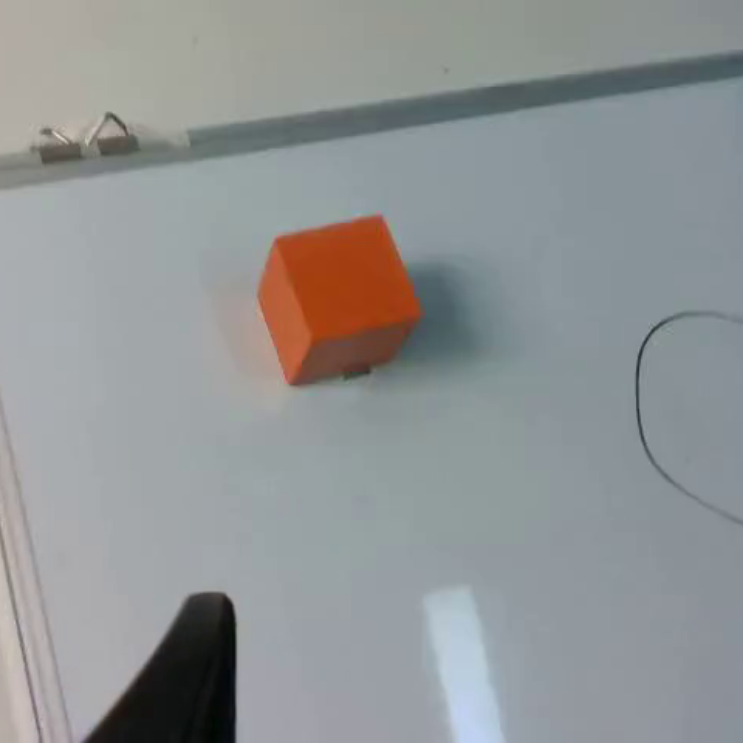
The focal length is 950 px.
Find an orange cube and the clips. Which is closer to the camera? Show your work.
Orange cube: at (339, 297), depth ~ 38.8 cm
Clips: at (89, 140), depth ~ 46.5 cm
Compare the depths: 38.8 < 46.5
Closer: orange cube
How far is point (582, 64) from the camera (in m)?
0.554
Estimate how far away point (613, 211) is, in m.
0.502
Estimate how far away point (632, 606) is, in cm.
41.1
